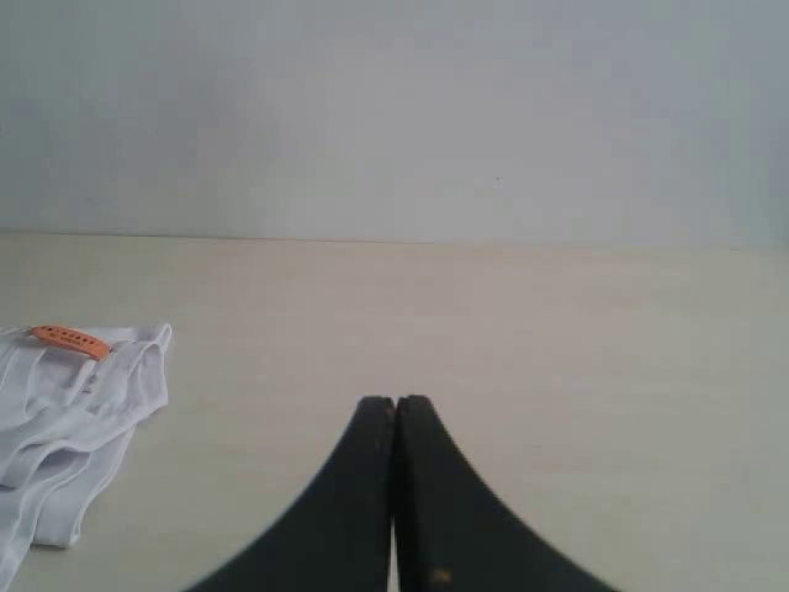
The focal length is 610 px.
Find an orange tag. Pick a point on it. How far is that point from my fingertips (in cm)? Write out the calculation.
Where the fingertips would meet: pixel (391, 436), depth ≈ 12.0 cm
Orange tag: pixel (64, 338), depth ≈ 44.2 cm
Ahead = object depth − fingertip depth = 44.2 − 12.0 = 32.2 cm
Right of the fingertips ≈ -23.7 cm
Down from the fingertips ≈ 1.4 cm
Straight-line distance = √(ahead² + right² + down²) = √(32.2² + (-23.7)² + 1.4²) = 40.0 cm
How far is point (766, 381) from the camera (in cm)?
46.0
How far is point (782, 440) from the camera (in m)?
0.40
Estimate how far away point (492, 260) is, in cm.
64.3
